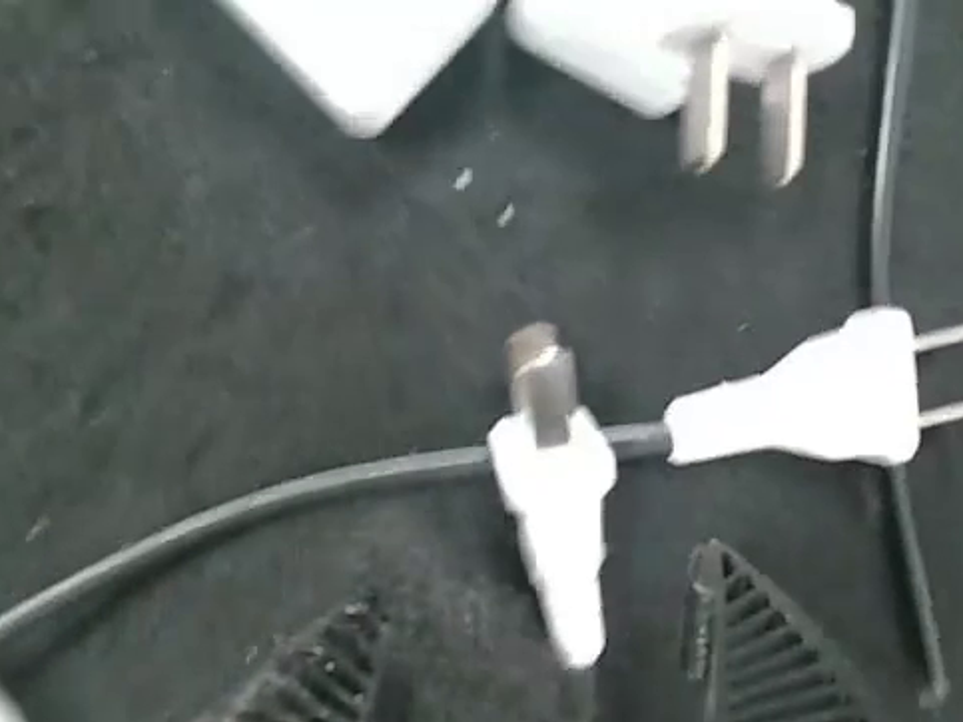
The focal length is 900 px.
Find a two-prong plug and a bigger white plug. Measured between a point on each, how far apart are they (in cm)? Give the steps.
Two-prong plug: pixel (826, 389), depth ~ 14.8 cm
Bigger white plug: pixel (696, 50), depth ~ 11.6 cm
Offset in the image plane ~ 4.9 cm
Depth offset = 14.8 - 11.6 = 3.2 cm
Total distance = sqrt(offset in the image plane**2 + depth offset**2) = sqrt(4.9**2 + 3.2**2) = 5.9 cm
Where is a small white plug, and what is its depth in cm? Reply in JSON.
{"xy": [553, 499], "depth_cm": 13.4}
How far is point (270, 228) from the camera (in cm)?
13.4
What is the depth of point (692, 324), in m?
0.15
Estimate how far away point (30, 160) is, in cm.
12.6
